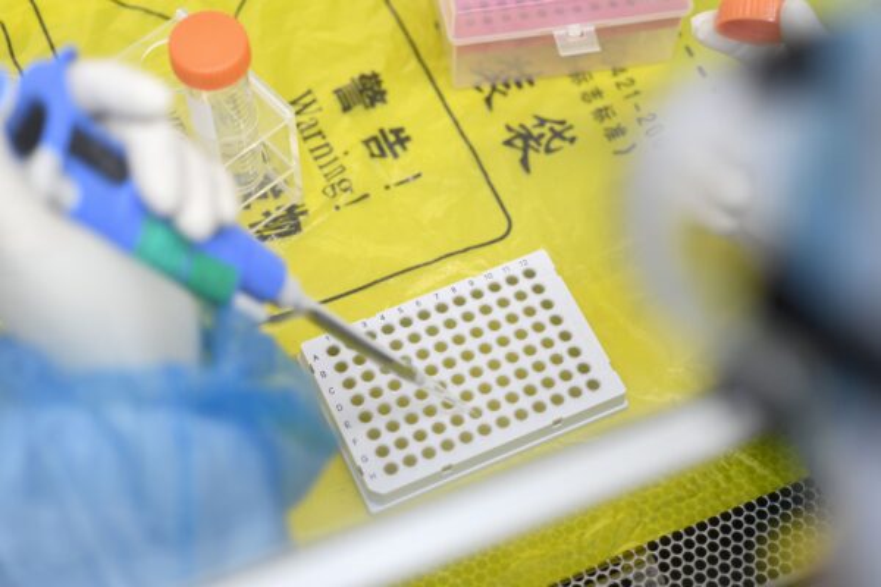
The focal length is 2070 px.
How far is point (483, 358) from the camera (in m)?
0.925
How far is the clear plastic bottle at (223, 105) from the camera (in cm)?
92.9
